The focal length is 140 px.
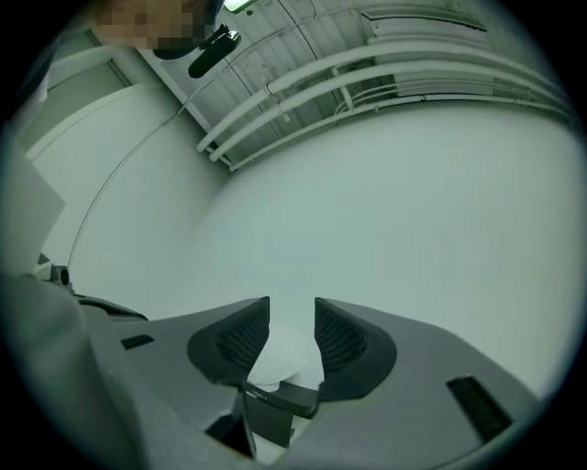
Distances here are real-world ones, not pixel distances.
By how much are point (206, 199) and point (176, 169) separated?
43.0 cm

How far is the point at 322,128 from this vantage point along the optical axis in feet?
3.363

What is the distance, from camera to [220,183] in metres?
1.500

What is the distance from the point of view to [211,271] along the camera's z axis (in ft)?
2.165

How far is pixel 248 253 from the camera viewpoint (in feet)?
1.983

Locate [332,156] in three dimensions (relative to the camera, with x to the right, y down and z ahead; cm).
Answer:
(23.3, -47.0, 77.1)

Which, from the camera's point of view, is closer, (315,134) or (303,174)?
(303,174)

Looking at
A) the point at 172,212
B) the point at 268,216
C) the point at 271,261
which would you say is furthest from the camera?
the point at 172,212

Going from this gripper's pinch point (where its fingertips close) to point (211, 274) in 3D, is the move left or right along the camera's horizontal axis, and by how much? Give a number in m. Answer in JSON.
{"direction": "left", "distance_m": 0.426}

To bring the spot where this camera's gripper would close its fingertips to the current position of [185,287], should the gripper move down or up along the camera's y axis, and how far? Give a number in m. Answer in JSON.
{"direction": "down", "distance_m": 0.283}

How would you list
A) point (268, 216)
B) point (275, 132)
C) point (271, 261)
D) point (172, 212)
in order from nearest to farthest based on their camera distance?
1. point (271, 261)
2. point (268, 216)
3. point (172, 212)
4. point (275, 132)

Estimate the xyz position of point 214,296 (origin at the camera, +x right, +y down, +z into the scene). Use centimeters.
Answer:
(-36.3, 28.8, 54.6)

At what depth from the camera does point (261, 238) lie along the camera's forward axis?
2.034 feet

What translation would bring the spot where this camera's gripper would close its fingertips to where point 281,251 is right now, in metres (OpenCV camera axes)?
(-0.044, 0.018, 0.417)

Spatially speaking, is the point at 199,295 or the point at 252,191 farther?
the point at 252,191

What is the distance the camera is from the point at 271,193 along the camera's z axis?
825 millimetres

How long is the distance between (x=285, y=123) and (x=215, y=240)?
1.380m

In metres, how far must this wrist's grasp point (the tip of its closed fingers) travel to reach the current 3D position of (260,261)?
0.458

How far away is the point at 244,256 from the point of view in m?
0.606

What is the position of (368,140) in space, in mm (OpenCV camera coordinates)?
(468, -587, 724)

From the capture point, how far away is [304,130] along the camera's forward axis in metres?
1.015

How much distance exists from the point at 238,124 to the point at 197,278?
5.235 feet

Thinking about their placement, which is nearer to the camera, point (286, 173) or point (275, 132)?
point (286, 173)

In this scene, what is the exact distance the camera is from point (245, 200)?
0.935m

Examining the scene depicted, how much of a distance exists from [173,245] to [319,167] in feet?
4.091

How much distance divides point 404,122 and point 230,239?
1.394 metres

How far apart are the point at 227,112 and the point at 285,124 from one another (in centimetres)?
66.9
